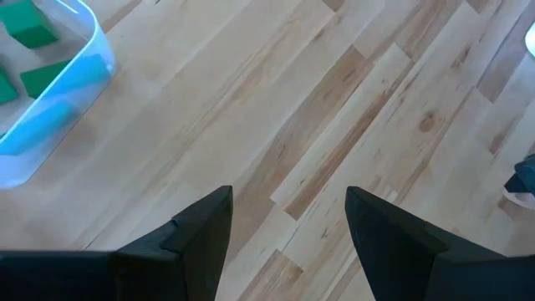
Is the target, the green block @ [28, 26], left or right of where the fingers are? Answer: left
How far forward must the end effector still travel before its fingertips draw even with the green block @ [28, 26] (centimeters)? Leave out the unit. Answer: 19.4
